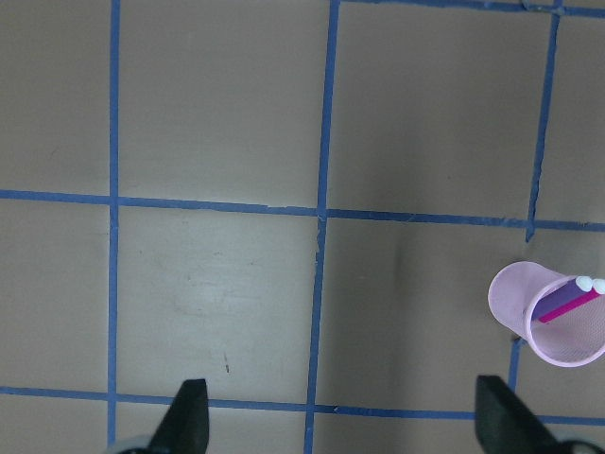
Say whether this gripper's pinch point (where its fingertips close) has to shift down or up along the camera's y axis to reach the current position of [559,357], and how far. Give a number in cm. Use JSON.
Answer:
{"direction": "down", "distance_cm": 6.9}

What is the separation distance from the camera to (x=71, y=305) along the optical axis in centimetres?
52.0

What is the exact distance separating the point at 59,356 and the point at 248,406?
0.773 ft

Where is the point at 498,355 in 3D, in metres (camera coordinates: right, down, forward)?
(0.231, 0.151, 0.524)

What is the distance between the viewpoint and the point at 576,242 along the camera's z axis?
1.669 feet

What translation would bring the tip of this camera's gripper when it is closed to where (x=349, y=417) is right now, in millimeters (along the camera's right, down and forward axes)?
(41, 172, 373)

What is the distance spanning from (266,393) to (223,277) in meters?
0.152

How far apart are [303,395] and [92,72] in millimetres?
448

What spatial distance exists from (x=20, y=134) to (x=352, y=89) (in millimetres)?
380

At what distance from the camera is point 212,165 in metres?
0.501

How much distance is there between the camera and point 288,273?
1.688 ft

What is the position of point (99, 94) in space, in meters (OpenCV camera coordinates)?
(-0.231, -0.151, 0.493)

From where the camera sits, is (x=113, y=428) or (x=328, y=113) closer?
(x=328, y=113)

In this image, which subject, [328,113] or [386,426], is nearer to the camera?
[328,113]

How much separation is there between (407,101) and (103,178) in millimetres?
357

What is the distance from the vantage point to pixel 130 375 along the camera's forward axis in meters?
0.529

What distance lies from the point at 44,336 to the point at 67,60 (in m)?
0.323

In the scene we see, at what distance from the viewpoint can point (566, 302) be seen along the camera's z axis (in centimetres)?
42.3

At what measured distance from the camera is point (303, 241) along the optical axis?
510 mm

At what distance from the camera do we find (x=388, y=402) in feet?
1.743

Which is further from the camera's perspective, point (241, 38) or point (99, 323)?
point (99, 323)

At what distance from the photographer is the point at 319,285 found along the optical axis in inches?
20.31

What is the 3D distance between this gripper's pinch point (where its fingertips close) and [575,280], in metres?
0.345

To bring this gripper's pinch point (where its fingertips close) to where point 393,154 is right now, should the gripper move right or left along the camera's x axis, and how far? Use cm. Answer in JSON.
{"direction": "right", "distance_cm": 8.8}

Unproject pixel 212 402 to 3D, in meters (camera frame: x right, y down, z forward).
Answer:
(-0.113, 0.211, 0.533)
